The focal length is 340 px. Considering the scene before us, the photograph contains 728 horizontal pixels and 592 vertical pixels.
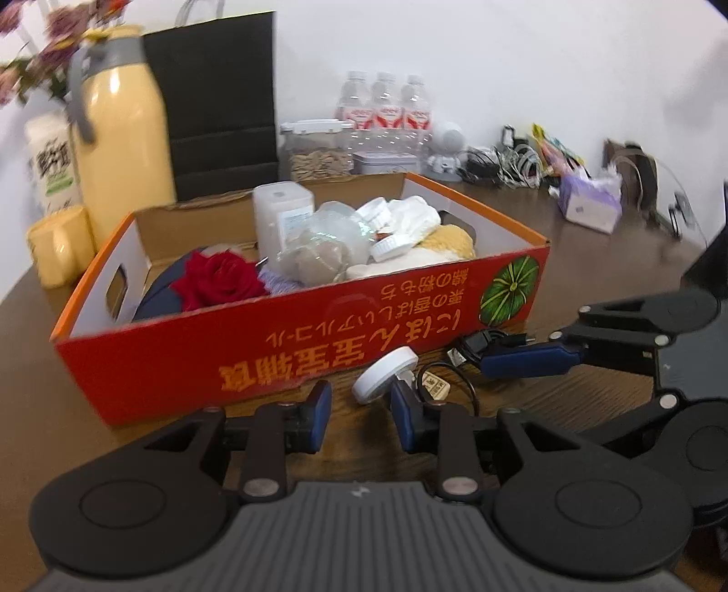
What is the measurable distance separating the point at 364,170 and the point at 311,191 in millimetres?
237

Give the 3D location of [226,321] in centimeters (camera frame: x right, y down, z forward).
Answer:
(-6.5, 0.8, 15.4)

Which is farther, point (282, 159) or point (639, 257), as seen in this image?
point (282, 159)

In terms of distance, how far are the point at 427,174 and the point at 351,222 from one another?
551mm

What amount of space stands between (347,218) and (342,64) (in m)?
0.526

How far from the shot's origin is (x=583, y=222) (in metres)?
0.504

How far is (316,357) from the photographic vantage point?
192 mm

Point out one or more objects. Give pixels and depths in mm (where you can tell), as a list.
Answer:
- box (273, 346): 175 mm
- white round lid (387, 374)
- tissue pack (589, 201): 482 mm

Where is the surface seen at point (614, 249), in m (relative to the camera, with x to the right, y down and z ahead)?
(0.400, -0.087, 0.429)

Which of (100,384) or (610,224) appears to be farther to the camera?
(610,224)

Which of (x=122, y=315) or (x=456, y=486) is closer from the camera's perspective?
(x=456, y=486)

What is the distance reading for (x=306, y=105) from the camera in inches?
23.11

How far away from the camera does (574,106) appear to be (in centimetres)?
76.1

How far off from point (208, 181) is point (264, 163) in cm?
9.9

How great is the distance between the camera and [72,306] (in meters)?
0.146

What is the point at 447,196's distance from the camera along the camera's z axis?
0.339 meters

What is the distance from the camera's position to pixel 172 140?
0.445m

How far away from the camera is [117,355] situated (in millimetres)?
137
